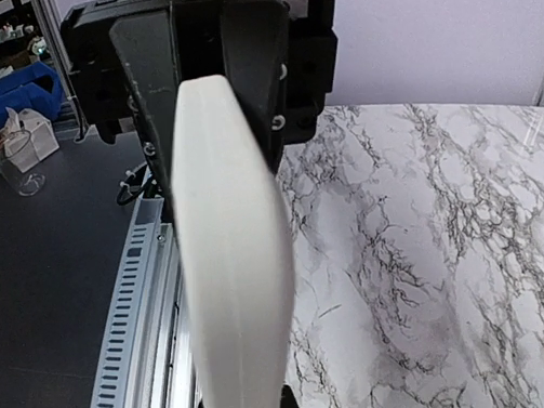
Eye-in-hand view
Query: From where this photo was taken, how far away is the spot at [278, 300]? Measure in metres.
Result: roughly 0.051 m
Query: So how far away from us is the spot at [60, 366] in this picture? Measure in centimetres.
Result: roughly 34.6 cm
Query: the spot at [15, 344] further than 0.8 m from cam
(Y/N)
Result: N
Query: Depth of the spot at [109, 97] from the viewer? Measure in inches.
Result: roughly 5.0 in
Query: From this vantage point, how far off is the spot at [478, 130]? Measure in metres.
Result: roughly 0.611 m
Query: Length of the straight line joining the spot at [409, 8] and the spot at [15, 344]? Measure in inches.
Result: roughly 31.9 in
